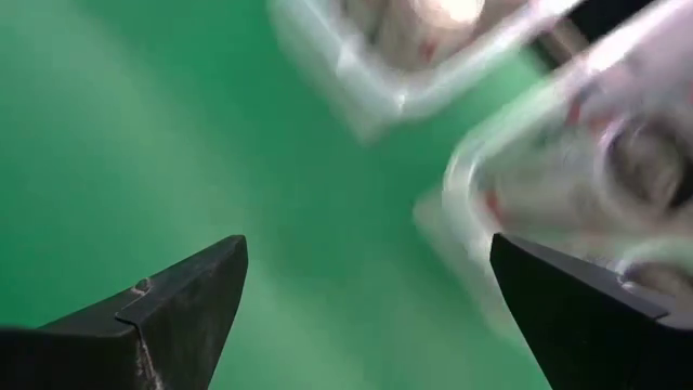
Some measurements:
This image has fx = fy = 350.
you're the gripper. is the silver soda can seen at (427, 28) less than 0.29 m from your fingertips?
Yep
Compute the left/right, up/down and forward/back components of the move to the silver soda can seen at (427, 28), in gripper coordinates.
Right 0.043 m, up 0.077 m, forward 0.160 m
